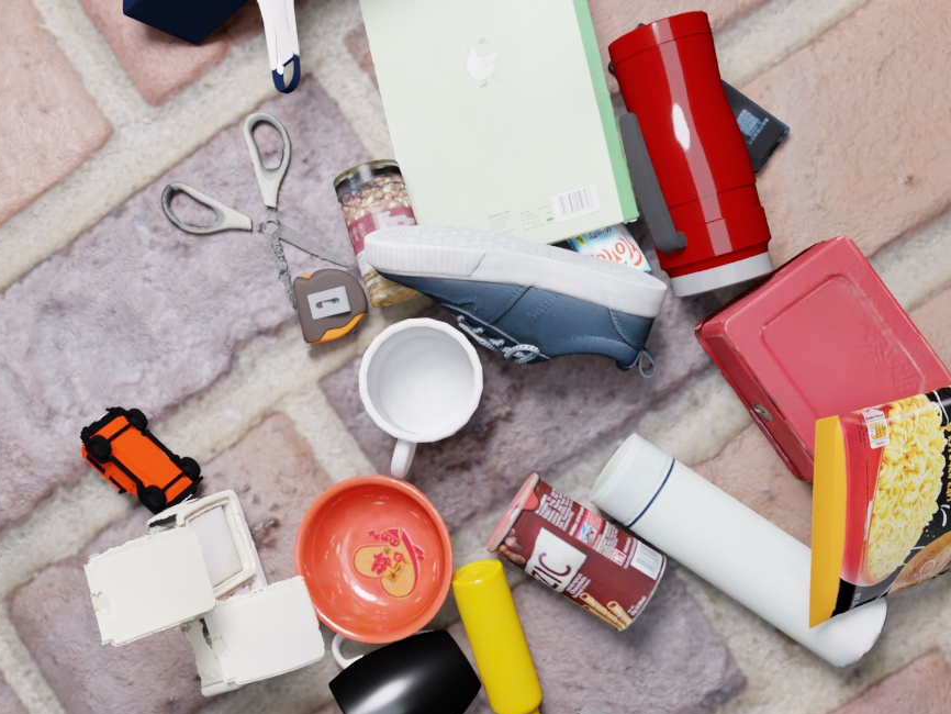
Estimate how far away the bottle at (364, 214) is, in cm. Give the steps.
Opposite edges: (362, 163), (404, 301)
Real size parallel to the image plane ≈ 11.5 cm
Size in the image = √((404 − 362)² + (301 − 163)²) = 144 px
Focal length ≈ 1010 px
Depth = focal length × real size / size in the image = 1010 × 11.5 / 144 = 80.7 cm
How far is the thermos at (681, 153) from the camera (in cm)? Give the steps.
Opposite edges: (645, 23), (726, 285)
Real size parallel to the image plane ≈ 20.7 cm
Size in the image = √((726 − 645)² + (285 − 23)²) = 274 px
Depth = focal length × real size / size in the image = 1010 × 20.7 / 274 = 76.3 cm
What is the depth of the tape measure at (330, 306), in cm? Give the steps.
Opposite edges: (319, 269), (339, 338)
Real size parallel to the image plane ≈ 5.8 cm
Size in the image = √((339 − 319)² + (338 − 269)²) = 72 px
Depth = focal length × real size / size in the image = 1010 × 5.8 / 72 = 81.4 cm
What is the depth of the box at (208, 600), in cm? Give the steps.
Opposite edges: (102, 644), (302, 577)
Real size parallel to the image plane ≈ 15.2 cm
Size in the image = √((302 − 102)² + (644 − 577)²) = 211 px
Depth = focal length × real size / size in the image = 1010 × 15.2 / 211 = 72.8 cm
